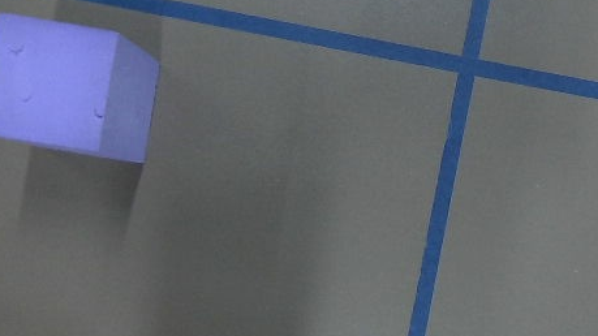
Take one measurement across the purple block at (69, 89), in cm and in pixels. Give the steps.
Actual size ≈ 6.1 cm
Edge pixels: (59, 148), (80, 26)
Apparent size = √((80 − 59)² + (148 − 26)²) = 124 px
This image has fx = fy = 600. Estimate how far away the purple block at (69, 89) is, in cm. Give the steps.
Distance from the camera = focal length × actual size / apparent size = 600 × 6.1 / 124 = 29.5 cm
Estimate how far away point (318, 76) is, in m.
0.359
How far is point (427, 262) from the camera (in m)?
0.360
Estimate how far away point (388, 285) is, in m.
0.359
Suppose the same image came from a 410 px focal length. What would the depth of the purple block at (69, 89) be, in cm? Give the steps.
Distance from the camera = focal length × actual size / apparent size = 410 × 6.1 / 124 = 20.2 cm
